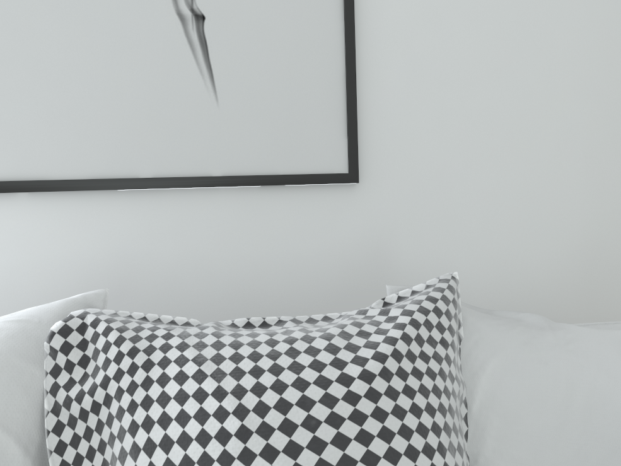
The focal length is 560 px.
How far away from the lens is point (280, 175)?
41.4 inches

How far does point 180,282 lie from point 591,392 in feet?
2.24

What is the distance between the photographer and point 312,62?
1060 millimetres

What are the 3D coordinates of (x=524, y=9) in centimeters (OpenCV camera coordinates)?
(45, -47, 118)

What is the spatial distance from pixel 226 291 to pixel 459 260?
490mm

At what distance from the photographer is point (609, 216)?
4.16ft

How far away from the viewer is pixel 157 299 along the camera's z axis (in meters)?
1.02

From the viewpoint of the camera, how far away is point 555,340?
748mm

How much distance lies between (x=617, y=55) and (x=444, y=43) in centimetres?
43

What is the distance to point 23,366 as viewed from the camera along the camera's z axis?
62 centimetres

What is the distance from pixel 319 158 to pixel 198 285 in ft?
1.09

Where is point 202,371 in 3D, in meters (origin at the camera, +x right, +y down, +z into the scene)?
(-0.12, 0.15, 0.61)

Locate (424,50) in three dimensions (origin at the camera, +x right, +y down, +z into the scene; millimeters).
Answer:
(230, -368, 1128)

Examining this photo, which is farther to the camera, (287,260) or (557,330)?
(287,260)

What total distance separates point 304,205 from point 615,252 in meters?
0.74

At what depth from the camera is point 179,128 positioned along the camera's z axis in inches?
39.6

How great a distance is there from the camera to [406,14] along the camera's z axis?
111cm

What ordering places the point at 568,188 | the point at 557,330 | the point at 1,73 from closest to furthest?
the point at 557,330
the point at 1,73
the point at 568,188

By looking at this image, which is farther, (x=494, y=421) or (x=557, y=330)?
(x=557, y=330)

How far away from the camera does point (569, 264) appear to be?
1.25 meters

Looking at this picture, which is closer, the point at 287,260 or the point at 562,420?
the point at 562,420

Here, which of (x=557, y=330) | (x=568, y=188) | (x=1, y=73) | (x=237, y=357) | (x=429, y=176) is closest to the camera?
(x=237, y=357)

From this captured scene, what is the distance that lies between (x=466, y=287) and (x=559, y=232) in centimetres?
25
